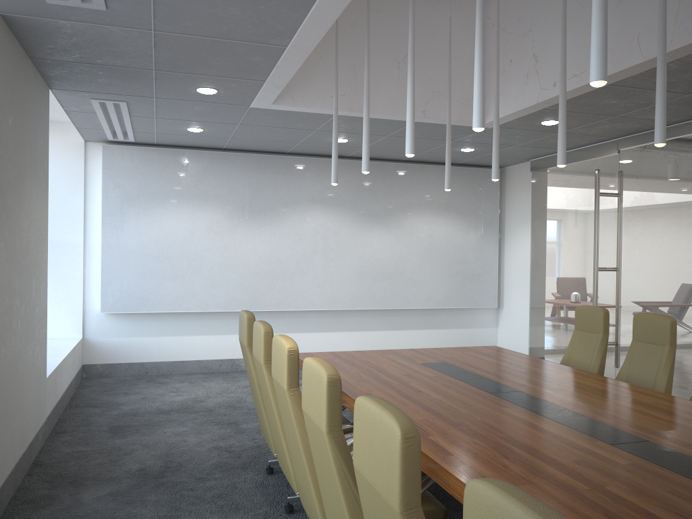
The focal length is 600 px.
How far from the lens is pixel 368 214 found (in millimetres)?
9973

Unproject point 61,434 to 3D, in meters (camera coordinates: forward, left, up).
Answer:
(6.14, 2.92, -1.80)

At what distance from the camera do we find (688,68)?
16.6 ft

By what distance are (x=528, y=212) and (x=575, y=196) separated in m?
1.23

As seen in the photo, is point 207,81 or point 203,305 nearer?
point 207,81

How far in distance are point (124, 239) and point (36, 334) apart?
11.6 feet

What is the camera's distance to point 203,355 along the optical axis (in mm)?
9402

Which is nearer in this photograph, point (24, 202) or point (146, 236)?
point (24, 202)

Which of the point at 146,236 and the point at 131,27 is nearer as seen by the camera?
the point at 131,27

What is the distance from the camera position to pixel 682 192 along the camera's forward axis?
7101 millimetres

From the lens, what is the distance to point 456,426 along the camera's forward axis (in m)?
3.50

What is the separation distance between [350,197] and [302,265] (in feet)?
4.51

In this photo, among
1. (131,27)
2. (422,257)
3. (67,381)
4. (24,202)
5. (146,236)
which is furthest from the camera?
(422,257)

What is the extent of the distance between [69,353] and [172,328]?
190 cm

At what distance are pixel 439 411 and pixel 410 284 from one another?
21.1ft

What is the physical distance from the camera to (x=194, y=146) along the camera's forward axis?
9.13 metres

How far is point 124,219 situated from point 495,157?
18.5 feet

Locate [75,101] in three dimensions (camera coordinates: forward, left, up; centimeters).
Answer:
(647, 292, 171)

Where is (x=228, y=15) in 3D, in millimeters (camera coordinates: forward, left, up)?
(4077, 798, 1657)

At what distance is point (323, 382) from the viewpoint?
2539mm

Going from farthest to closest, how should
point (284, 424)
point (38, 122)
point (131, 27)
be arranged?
point (38, 122), point (131, 27), point (284, 424)

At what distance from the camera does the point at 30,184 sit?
16.9ft

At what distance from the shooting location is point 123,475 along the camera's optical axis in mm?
5054
